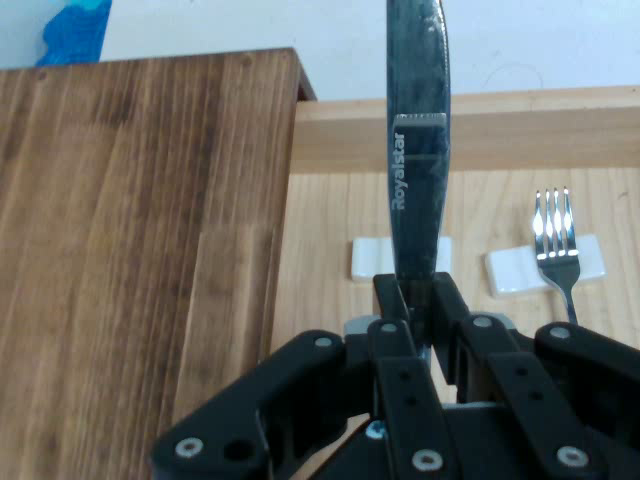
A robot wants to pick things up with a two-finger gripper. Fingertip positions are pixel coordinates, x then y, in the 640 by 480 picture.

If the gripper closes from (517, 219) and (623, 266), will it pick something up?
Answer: Yes

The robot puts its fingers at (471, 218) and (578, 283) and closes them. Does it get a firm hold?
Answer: No

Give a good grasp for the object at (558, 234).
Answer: [[477, 280], [600, 229]]

